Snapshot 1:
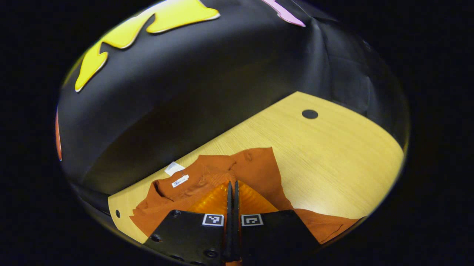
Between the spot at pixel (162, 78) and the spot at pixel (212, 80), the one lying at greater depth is the spot at pixel (212, 80).
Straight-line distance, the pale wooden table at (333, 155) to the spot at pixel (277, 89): 28 cm.
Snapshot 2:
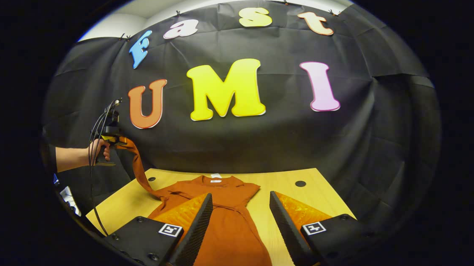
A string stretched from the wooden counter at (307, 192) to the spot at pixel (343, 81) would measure 68 cm.
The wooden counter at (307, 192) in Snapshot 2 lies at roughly 46 cm from the camera.
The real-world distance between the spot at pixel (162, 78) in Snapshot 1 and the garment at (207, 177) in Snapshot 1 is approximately 25 cm.
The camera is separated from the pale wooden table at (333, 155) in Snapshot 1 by 20 cm.
